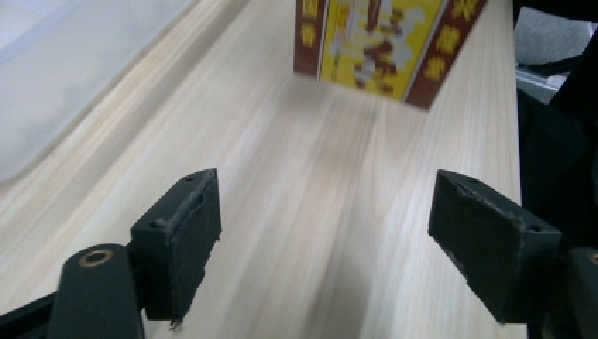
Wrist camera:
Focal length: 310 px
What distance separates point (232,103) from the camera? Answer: ~0.172 metres
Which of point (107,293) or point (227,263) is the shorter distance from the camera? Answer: point (107,293)
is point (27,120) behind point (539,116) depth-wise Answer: no
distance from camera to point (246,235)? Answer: ~0.136 metres
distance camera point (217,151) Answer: ~0.155 metres
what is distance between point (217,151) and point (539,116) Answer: ~0.305 metres
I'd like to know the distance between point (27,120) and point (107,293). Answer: ~0.113 metres
